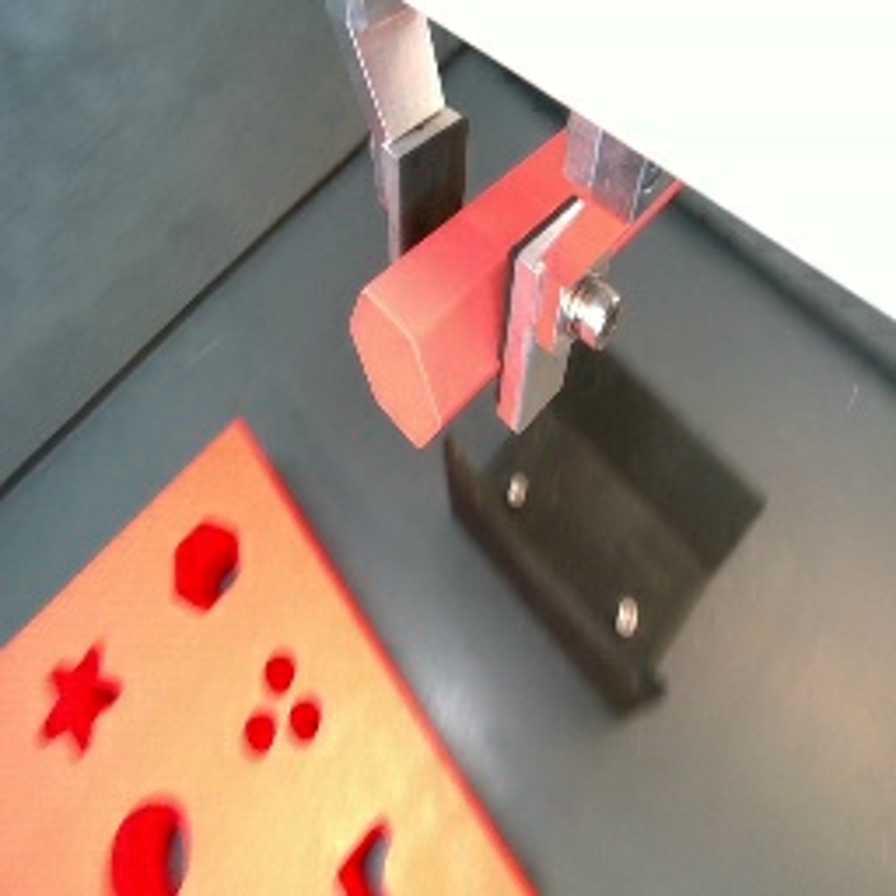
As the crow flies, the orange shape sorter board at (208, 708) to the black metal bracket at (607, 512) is twenty-one centimetres.
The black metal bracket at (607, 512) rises seven centimetres from the tabletop.
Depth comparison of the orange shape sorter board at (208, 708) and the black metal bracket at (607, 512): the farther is the black metal bracket.
